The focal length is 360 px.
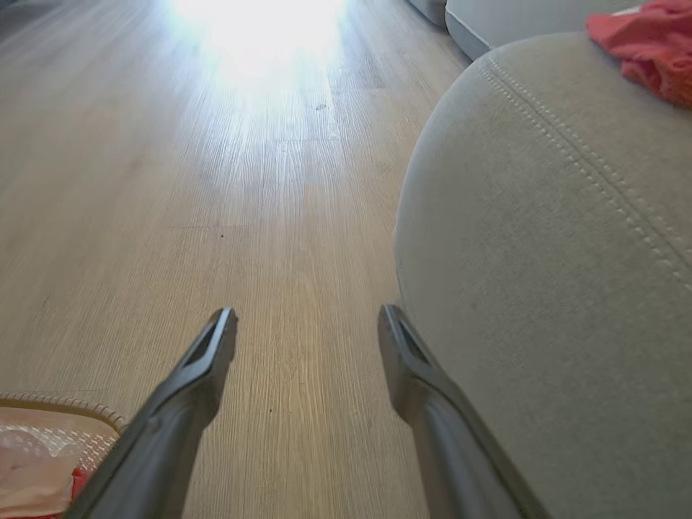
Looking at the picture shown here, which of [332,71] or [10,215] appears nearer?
[10,215]

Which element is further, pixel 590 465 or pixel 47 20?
pixel 47 20

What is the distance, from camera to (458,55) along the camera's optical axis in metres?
1.265

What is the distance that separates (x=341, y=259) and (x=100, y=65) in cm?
118.1

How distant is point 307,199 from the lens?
27.33 inches

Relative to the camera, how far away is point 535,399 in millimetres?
203

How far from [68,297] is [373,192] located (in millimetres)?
564

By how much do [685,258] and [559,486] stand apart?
0.393 feet

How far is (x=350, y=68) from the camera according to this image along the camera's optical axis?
115.3cm

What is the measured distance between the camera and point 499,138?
25.4 cm

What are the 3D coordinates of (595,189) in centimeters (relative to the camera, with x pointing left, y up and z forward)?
(-12.2, 3.4, 18.8)

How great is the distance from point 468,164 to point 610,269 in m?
0.133

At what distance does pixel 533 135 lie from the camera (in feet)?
0.758

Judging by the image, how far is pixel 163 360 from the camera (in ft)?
1.471

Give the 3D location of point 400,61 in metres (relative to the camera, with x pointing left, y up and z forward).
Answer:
(-0.179, 0.661, 1.207)

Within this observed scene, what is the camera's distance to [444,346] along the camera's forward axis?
0.308m

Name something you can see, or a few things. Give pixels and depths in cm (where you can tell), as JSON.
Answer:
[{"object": "grey seat", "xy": [564, 252], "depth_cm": 19.4}, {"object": "pale cloth", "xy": [8, 468]}]

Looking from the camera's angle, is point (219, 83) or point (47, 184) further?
point (219, 83)
